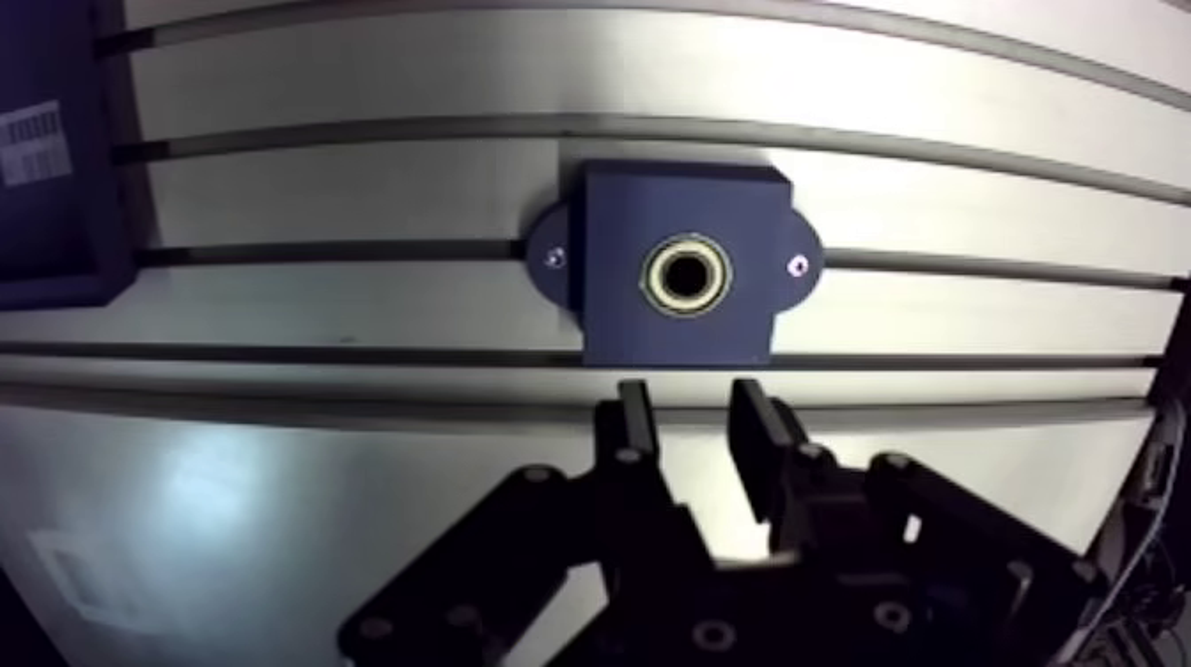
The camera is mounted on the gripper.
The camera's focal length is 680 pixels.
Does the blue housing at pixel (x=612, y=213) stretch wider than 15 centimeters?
no
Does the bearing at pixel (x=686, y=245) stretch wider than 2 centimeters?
yes
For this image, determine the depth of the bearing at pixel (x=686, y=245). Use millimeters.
240 millimeters
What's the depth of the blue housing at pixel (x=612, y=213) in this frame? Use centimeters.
23.6 centimeters
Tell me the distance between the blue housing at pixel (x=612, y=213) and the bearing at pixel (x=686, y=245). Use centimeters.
2.9 centimeters
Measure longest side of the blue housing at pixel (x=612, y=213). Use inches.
4.7 inches
